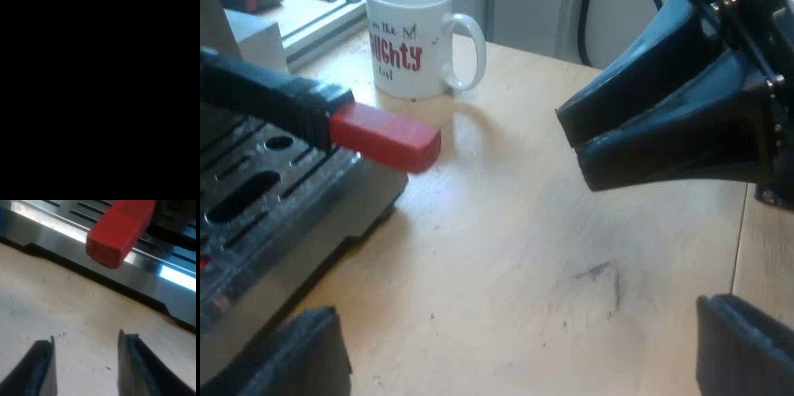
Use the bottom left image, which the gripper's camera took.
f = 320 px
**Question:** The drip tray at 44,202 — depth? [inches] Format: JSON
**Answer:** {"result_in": 12.9}

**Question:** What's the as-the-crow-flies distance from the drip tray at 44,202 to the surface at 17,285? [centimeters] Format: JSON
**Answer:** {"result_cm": 9.1}

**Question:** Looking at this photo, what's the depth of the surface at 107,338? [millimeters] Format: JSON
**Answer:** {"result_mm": 302}

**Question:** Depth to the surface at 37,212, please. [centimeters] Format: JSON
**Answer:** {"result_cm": 31.9}

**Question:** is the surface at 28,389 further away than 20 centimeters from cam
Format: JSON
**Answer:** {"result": false}

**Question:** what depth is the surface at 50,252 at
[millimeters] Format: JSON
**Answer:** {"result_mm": 333}

